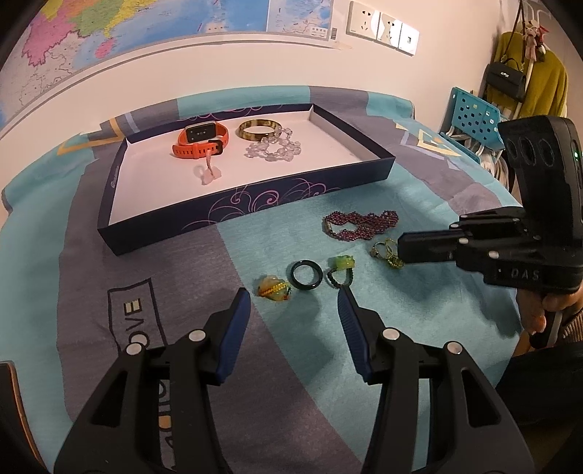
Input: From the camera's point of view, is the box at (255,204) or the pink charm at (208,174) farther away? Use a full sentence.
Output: Looking at the pink charm at (208,174) and the box at (255,204), the one further back is the pink charm.
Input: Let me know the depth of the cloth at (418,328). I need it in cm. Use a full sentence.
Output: The depth of the cloth at (418,328) is 13.2 centimeters.
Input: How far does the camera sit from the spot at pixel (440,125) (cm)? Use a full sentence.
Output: The picture puts the spot at pixel (440,125) at a depth of 70.3 centimeters.
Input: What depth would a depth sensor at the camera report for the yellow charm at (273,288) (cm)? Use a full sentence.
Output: The depth of the yellow charm at (273,288) is 13.7 centimeters.
